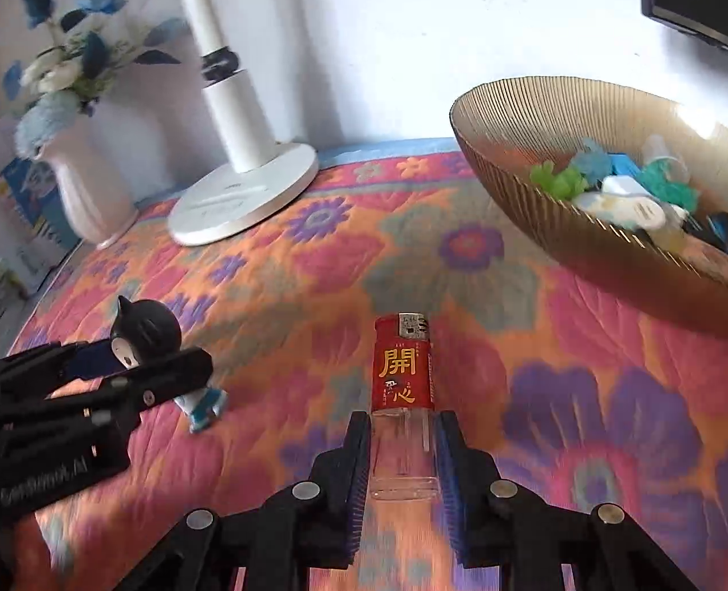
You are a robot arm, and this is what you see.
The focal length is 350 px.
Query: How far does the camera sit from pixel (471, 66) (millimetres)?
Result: 285 millimetres
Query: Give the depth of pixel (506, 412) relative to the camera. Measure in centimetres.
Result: 12.3 centimetres
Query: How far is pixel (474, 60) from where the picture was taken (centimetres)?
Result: 27.9 centimetres
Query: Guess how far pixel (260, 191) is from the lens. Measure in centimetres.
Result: 28.3 centimetres
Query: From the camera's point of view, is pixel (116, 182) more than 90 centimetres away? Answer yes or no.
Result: No
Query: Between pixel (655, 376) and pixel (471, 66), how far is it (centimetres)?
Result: 31.6 centimetres
